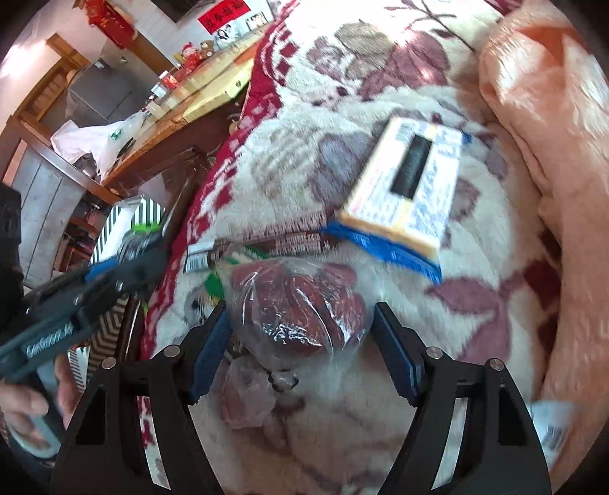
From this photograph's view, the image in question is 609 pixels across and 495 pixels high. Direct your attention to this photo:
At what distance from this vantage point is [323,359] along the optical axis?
0.10 meters

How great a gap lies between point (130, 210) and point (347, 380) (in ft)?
1.37

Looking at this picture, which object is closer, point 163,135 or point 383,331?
point 383,331

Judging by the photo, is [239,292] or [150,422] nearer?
[239,292]

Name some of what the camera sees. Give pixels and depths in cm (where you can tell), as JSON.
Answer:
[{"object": "white packet", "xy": [552, 422]}, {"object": "biscuit pack", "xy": [407, 190], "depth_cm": 11.5}, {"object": "blanket", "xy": [437, 342]}, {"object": "brown wrapper", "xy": [289, 240], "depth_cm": 14.7}]

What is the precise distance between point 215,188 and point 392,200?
0.19 metres

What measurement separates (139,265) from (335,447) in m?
0.15

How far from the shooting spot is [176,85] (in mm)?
1090

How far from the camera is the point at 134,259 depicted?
0.396 ft

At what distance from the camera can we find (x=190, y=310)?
17.5cm

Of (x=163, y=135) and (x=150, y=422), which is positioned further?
(x=163, y=135)

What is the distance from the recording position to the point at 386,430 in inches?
3.40

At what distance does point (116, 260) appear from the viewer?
0.460 feet

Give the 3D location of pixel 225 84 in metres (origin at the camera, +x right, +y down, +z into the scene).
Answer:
(-0.157, -0.339, 0.374)

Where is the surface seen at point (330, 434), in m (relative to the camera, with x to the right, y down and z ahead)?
(0.014, 0.091, 0.089)

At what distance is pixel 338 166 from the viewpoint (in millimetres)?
165

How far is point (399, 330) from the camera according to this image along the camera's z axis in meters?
0.09

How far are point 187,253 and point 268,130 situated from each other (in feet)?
0.51
